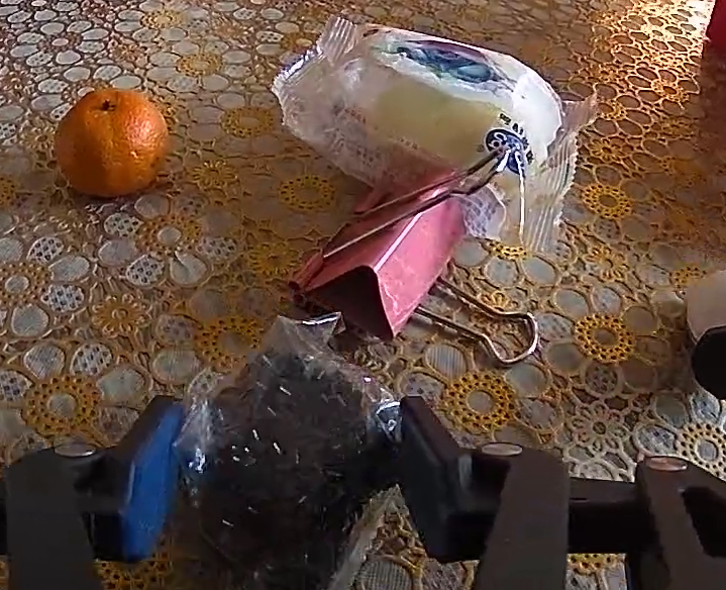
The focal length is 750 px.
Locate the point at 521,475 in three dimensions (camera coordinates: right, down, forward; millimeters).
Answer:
(21, 24, 99)

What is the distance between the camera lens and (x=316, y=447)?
0.134 meters

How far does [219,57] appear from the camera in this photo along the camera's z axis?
0.981 ft

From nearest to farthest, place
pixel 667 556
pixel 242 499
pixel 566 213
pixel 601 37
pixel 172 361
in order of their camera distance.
pixel 667 556
pixel 242 499
pixel 172 361
pixel 566 213
pixel 601 37

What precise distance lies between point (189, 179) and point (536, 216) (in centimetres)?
11.2

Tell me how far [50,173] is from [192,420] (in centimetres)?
13.8

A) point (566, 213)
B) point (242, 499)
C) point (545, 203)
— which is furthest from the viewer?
point (566, 213)

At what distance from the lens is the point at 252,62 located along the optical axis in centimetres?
29.8

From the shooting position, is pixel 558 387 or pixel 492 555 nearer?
pixel 492 555

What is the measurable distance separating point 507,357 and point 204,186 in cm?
11.1

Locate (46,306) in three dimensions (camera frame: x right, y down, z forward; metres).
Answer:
(-0.088, 0.004, 0.199)

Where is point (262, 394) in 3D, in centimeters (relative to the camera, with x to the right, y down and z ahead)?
(-1.8, 1.9, 13.9)

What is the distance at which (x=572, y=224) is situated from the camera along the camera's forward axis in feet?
0.824

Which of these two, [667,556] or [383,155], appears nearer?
[667,556]

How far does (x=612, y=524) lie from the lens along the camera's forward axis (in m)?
0.094

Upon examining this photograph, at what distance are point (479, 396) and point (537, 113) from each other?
9.2cm

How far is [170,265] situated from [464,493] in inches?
5.35

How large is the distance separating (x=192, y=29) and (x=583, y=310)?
0.207 m

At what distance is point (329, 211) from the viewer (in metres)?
0.240

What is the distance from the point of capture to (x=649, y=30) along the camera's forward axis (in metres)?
0.378

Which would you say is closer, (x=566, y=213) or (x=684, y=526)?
(x=684, y=526)

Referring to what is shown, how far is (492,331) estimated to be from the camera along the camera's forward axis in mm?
214

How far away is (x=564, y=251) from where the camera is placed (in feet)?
0.795
